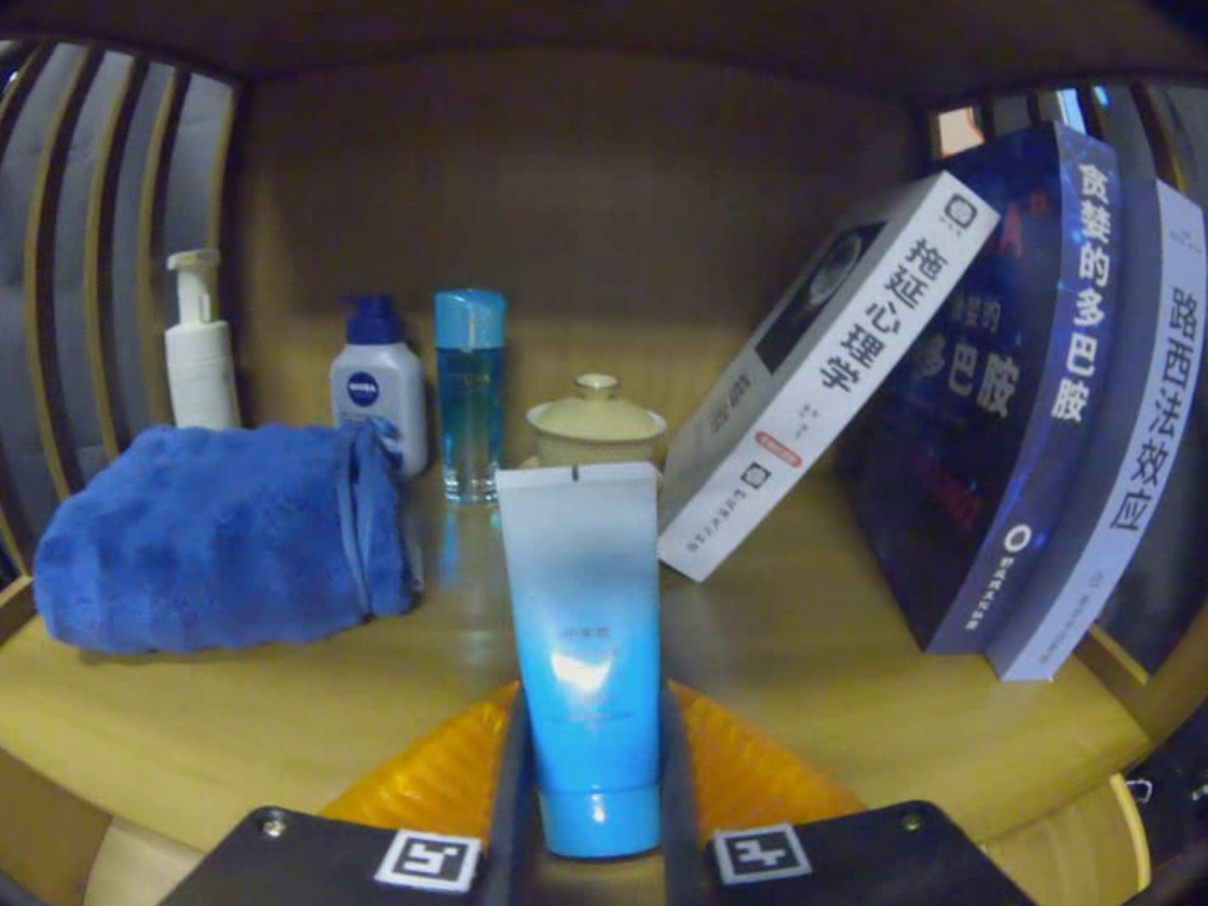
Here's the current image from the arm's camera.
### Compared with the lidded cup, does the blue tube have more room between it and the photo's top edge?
Yes

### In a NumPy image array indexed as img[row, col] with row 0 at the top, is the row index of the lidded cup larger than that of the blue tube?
No

